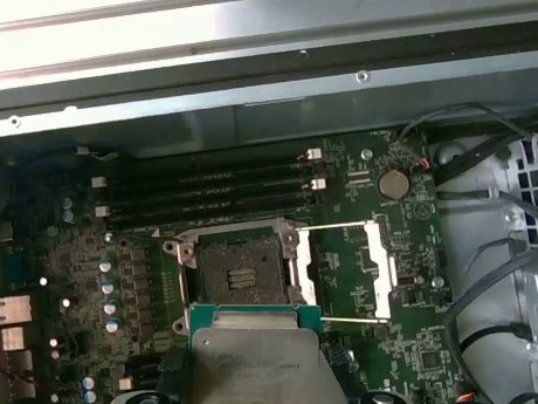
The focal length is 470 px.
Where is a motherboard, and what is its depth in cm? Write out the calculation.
Position in the image: (326, 221)
Opposite edges: (31, 303), (444, 270)
Size in the image = sqrt((444 - 31)^2 + (303 - 270)^2) = 414 px
True size ≈ 28.2 cm
Distance from the camera = focal length * true size / size in the image = 470 * 28.2 / 414 = 32.0 cm
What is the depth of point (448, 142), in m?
0.343
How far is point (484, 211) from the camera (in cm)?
33.8
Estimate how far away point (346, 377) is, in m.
0.132
